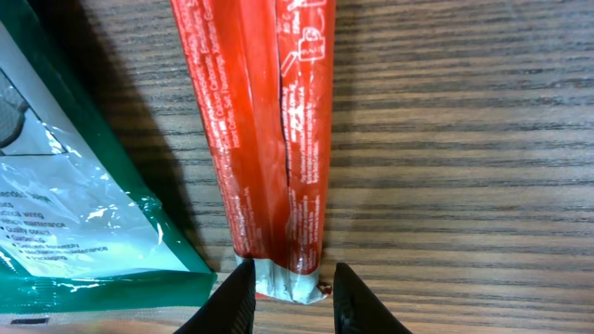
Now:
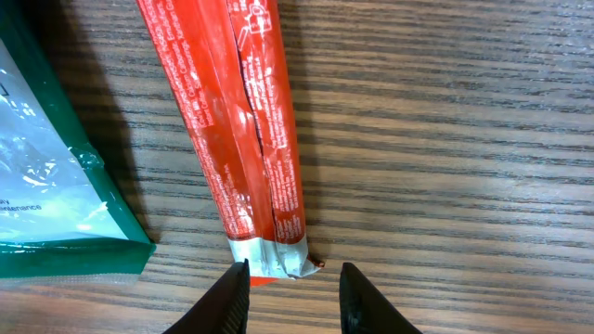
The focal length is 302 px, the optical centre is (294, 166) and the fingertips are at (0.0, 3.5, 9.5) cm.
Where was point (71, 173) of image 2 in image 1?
[132, 216]
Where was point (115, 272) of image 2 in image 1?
[177, 305]
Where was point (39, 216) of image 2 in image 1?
[106, 256]
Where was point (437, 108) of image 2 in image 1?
[535, 113]
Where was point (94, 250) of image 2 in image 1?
[159, 281]
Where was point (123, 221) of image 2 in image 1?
[183, 254]
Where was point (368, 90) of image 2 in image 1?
[446, 102]
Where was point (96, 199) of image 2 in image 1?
[156, 237]
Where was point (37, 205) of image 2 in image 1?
[104, 247]
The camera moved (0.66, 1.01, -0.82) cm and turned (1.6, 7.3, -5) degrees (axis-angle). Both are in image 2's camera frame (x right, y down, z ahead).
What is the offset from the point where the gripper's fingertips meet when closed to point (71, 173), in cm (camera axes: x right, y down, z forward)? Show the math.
Match in image 1: (132, 216)
Lens distortion: small
Corrected for the turn = (132, 216) rotated by (-1.6, -7.3, 5) degrees = (73, 212)
Disparity in y = 212 − 173 = 39 px
Pixels from centre = 212 − 166 = 46 px
Depth = (focal length × move down − pixels from centre × move ahead) / disparity = (302 × 1.01 − 46 × (-0.82)) / 39 = (305.02 − (-37.72)) / 39 = 342.74 / 39 = 8.8 cm
Right of the camera = (x − centre x) × depth / focal length = (71 − 294) × 8.8 / 302 = -6.5 cm
Down from the camera = (y − centre y) × depth / focal length = (173 − 166) × 8.8 / 302 = 0.2 cm
Offset = (right, down, depth) − fingertips = (-6.5, 0.2, 8.8) − (0.0, 3.5, 9.5) = (-6.5, -3.3, -0.7) cm
Between the fingers? no
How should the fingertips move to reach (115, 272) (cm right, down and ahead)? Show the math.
Match in image 1: (177, 305)
Lens distortion: small
Corrected for the turn = (177, 305) rotated by (-1.6, -7.3, 5) degrees = (115, 311)
Disparity in y = 311 − 272 = 39 px
Pixels from centre = 311 − 166 = 145 px
Depth = (focal length × move down − pixels from centre × move ahead) / disparity = (302 × 1.01 − 145 × (-0.82)) / 39 = (305.02 − (-118.9)) / 39 = 423.92 / 39 = 10.9 cm
Right of the camera = (x − centre x) × depth / focal length = (115 − 294) × 10.9 / 302 = -6.5 cm
Down from the camera = (y − centre y) × depth / focal length = (272 − 166) × 10.9 / 302 = 3.8 cm
Offset = (right, down, depth) − fingertips = (-6.5, 3.8, 10.9) − (0.0, 3.5, 9.5) = (-6.5, 0.3, 1.4) cm
Between the fingers? no
